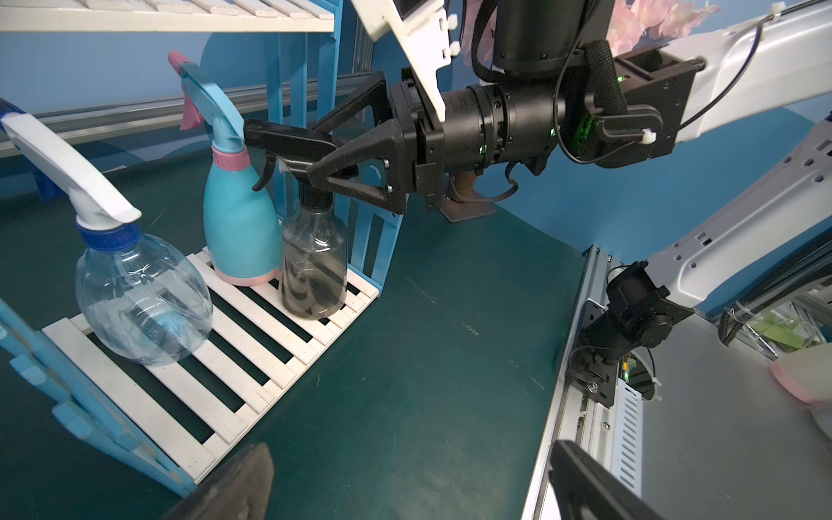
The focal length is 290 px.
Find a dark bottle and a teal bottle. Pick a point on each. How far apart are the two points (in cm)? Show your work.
Dark bottle: pixel (313, 270), depth ≈ 30.2 cm
Teal bottle: pixel (239, 235), depth ≈ 30.5 cm
Offset in the image plane ≈ 8.6 cm
Depth offset = 30.5 - 30.2 = 0.3 cm
Distance = √(offset in the image plane² + depth offset²) = √(8.6² + 0.3²) = 8.6 cm
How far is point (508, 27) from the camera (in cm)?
18.6
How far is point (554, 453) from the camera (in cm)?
8.6
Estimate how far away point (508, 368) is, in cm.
40.3
